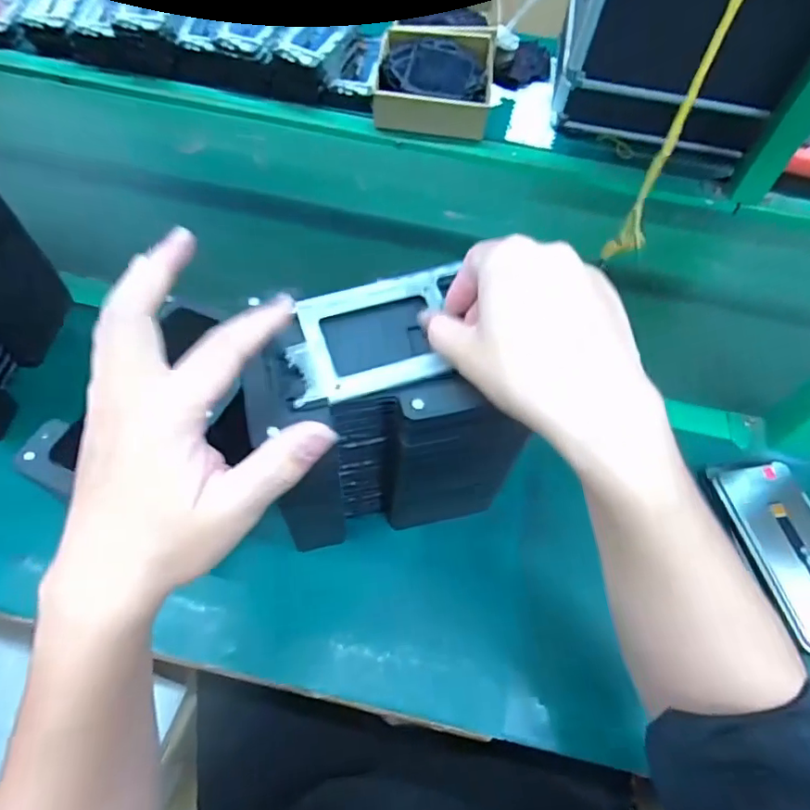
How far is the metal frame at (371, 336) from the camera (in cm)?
32.0
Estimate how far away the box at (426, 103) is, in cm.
79.7
